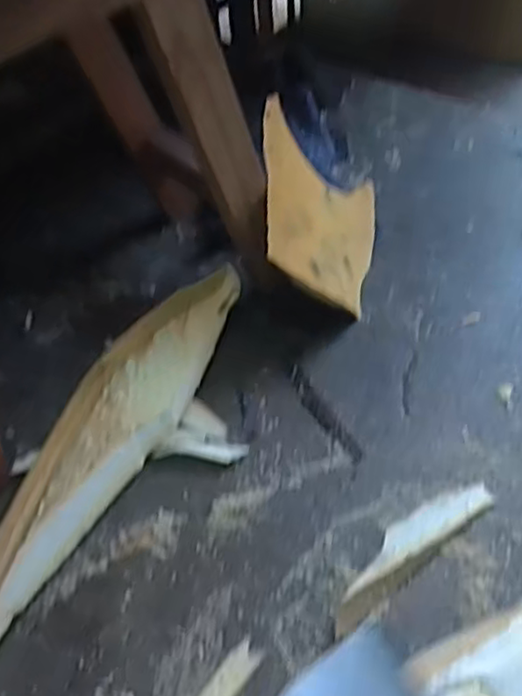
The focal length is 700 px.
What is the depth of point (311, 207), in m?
0.830
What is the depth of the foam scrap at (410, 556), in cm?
64.6
